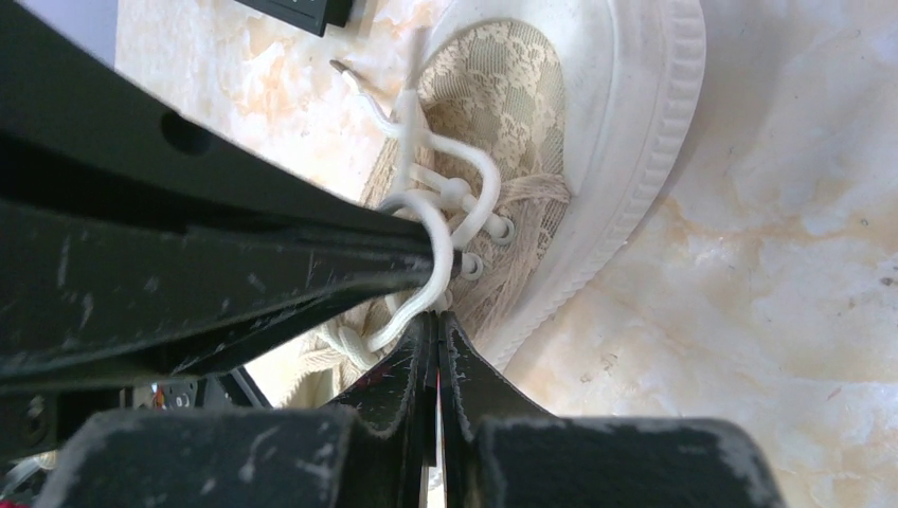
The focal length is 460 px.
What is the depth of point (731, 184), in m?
0.142
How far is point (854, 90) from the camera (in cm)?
12.2
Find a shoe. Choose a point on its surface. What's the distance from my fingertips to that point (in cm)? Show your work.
Where the fingertips would meet: pixel (437, 320), depth ≈ 14.9 cm
Shoe: pixel (556, 82), depth ≈ 12.4 cm
Forward = object depth - fingertip depth = 12.4 - 14.9 = -2.5 cm
Right of the fingertips ≈ 3.3 cm
Down from the fingertips ≈ -6.8 cm
Distance = √(forward² + right² + down²) = √((-2.5)² + 3.3² + (-6.8)²) = 8.0 cm
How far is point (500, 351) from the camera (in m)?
0.159
